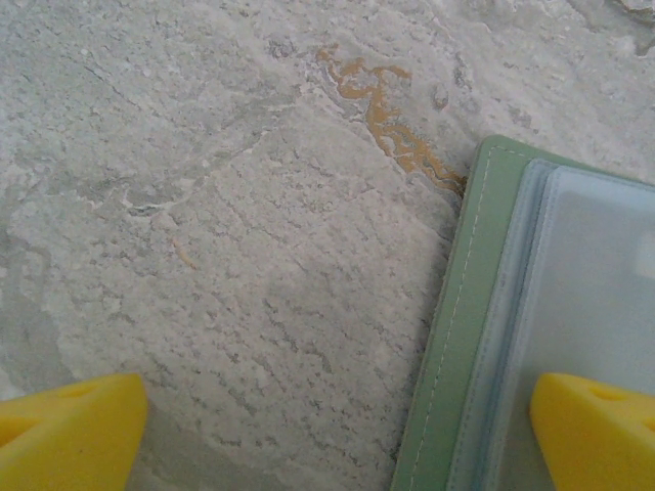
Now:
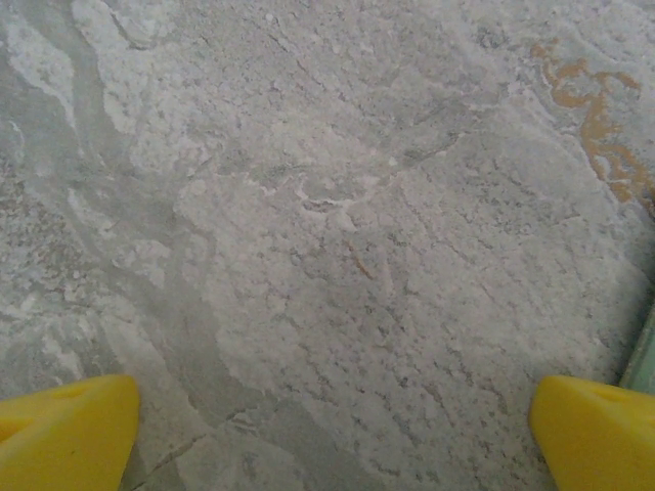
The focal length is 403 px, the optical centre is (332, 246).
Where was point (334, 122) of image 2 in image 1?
[150, 136]
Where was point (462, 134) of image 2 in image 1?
[264, 132]
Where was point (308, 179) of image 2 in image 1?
[131, 189]
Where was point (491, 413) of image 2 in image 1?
[317, 374]
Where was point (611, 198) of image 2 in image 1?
[399, 170]
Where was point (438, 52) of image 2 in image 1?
[237, 66]
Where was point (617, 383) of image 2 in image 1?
[424, 328]
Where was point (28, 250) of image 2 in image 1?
out of view
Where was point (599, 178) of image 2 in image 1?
[386, 155]
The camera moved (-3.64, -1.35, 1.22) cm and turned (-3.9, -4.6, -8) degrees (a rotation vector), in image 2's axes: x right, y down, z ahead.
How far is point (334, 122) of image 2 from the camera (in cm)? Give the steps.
Match in image 1: (150, 136)
Lens distortion: small
With the camera's turn undone = (150, 136) rotated by (3.9, 4.6, 8) degrees = (203, 88)
Disparity in x = 203 - 334 = -131 px
Pixels from centre = 203 - 332 = -129 px
Depth = (focal length * move right - pixels from centre * move ahead) / disparity = (403 * (-3.64) - (-129) * 1.22) / (-131) = (-1466.92 - (-157.38)) / (-131) = -1309.54 / (-131) = 10.0 cm
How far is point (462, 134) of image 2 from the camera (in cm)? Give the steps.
Match in image 1: (264, 132)
Lens distortion: small
With the camera's turn undone = (264, 132) rotated by (3.9, 4.6, 8) degrees = (314, 97)
Disparity in x = 314 - 462 = -148 px
Pixels from centre = 314 - 332 = -18 px
Depth = (focal length * move right - pixels from centre * move ahead) / disparity = (403 * (-3.64) - (-18) * 1.22) / (-148) = (-1466.92 - (-21.96)) / (-148) = -1444.96 / (-148) = 9.8 cm
